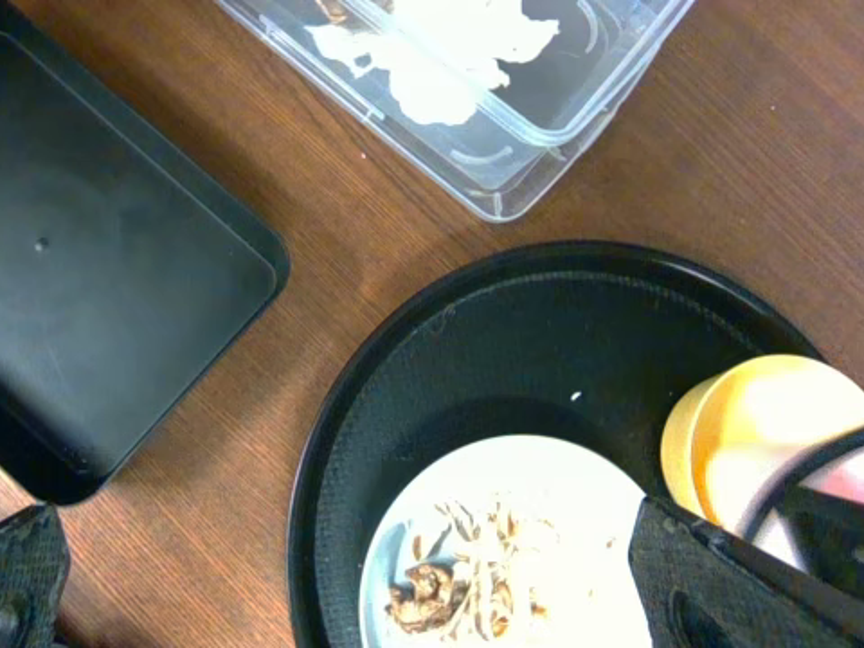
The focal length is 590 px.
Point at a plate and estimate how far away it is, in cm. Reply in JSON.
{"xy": [562, 483], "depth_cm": 34.6}
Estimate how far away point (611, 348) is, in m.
0.367
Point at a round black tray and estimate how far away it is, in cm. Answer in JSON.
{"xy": [558, 341], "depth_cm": 36.5}
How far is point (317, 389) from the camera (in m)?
0.353
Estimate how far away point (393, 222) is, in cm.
37.0
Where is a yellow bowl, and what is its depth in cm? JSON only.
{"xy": [782, 404], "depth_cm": 34.0}
